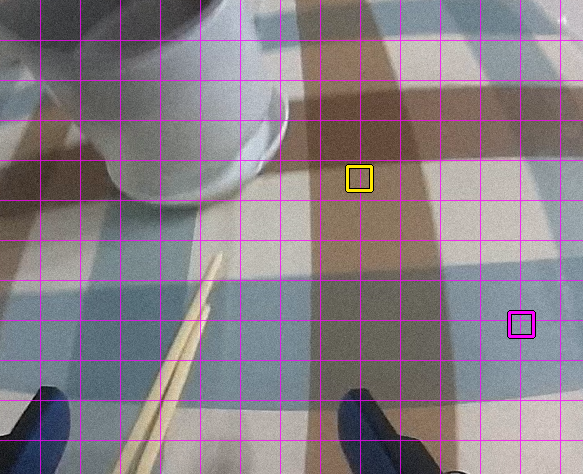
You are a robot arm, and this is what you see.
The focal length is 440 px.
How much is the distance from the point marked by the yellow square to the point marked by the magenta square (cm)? ~11.0 centimeters.
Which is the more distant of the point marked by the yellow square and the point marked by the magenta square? The point marked by the yellow square.
